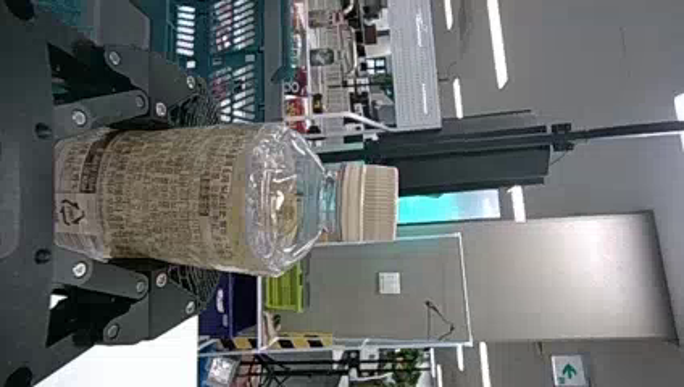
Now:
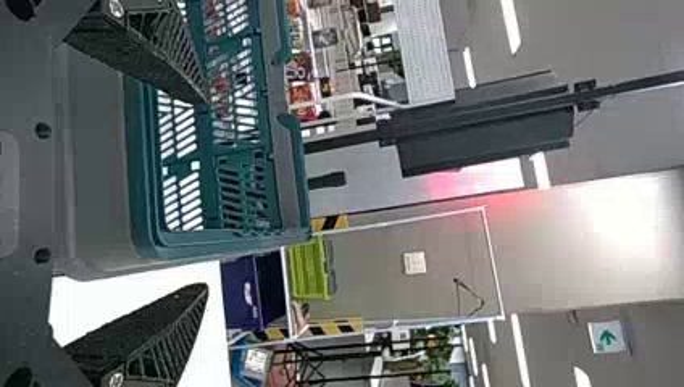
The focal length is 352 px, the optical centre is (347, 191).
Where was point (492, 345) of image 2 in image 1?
[460, 373]
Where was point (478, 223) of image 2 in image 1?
[454, 249]
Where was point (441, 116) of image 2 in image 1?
[426, 143]
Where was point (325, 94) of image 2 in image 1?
[316, 110]
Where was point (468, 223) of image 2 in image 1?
[444, 248]
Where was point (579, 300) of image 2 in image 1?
[546, 333]
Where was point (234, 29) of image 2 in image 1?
[239, 45]
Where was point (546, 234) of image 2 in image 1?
[517, 265]
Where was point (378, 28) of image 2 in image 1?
[373, 50]
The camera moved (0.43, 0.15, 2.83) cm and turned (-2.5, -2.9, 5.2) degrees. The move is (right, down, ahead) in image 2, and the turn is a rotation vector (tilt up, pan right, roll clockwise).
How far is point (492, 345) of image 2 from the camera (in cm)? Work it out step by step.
In image 1: (460, 373)
Lens distortion: small
Without the rotation = (460, 373) rotated by (2.5, 2.9, -5.2) degrees = (493, 345)
Shift in x = 493 - 492 = 1 px, too small to triangulate
Depth ≈ 375.3 cm
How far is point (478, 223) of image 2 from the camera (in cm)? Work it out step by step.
In image 1: (454, 249)
Lens distortion: small
Without the rotation = (454, 249) rotated by (2.5, 2.9, -5.2) degrees = (477, 223)
Shift in x = 477 - 478 = -1 px, too small to triangulate
Depth ≈ 204.3 cm
